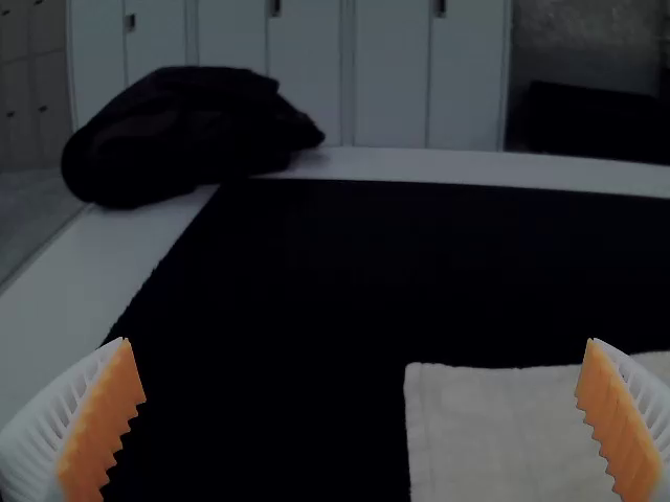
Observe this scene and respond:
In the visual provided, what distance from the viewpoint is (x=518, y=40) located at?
3.574 m

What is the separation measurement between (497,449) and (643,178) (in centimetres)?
84.6

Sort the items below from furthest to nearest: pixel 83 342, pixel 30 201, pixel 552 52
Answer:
pixel 552 52
pixel 30 201
pixel 83 342

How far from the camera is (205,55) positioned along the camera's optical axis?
10.762 feet

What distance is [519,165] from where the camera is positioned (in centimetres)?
102.8

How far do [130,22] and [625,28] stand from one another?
3429mm

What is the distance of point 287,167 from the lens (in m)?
0.978

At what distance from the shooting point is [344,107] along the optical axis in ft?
11.235

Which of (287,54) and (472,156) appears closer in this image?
(472,156)

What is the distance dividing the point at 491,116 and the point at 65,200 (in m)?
2.709

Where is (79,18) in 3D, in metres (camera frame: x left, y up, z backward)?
(1.948, 1.656, -3.113)

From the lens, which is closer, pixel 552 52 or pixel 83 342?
pixel 83 342

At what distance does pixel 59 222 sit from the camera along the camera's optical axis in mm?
2786

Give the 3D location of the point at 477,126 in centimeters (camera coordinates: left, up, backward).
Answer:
(-69.9, 84.0, -344.5)

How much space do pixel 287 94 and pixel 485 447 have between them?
328.7cm

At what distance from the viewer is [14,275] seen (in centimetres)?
221.0

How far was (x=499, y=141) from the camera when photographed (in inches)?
137.33

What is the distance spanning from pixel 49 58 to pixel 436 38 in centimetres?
269.6

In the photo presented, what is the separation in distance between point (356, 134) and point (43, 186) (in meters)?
2.183

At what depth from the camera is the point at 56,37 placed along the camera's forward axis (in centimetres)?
321.9

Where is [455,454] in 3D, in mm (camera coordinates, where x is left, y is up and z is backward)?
(-61, -130, -365)

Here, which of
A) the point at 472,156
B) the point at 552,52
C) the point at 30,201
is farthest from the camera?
the point at 552,52
